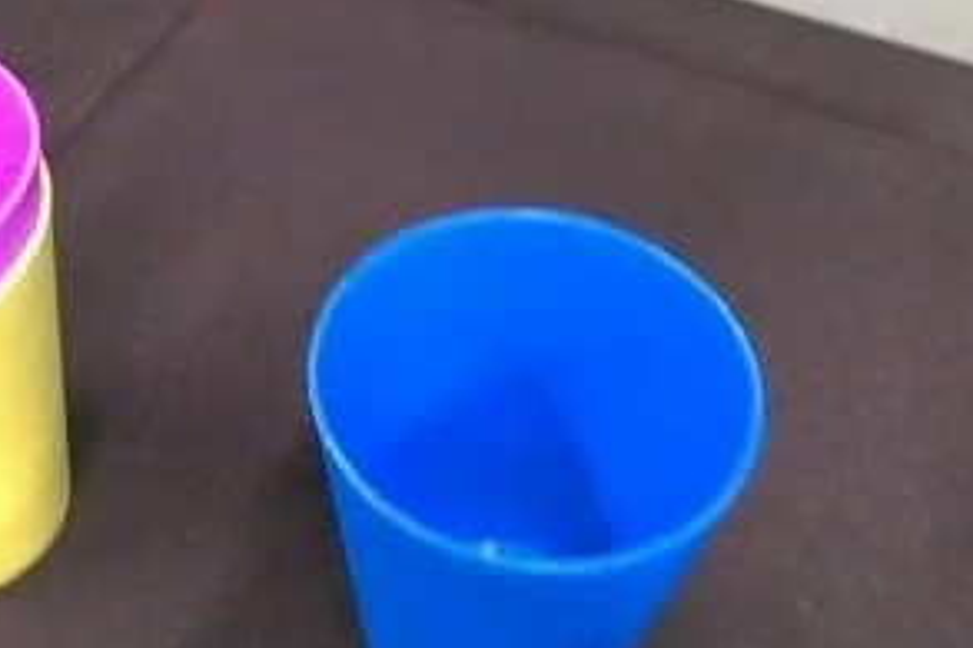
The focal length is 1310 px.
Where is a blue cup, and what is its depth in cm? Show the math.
Pixel: (532, 387)
Opposite edges: (366, 647), (638, 238)
Apparent size = √((638 − 366)² + (647 − 238)²) = 491 px
Physical size ≈ 8.0 cm
Distance from the camera = focal length × physical size ÷ apparent size = 1310 × 8.0 ÷ 491 = 21.3 cm
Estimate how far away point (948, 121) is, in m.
0.34
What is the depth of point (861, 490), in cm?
26.7
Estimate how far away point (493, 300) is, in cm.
21.4
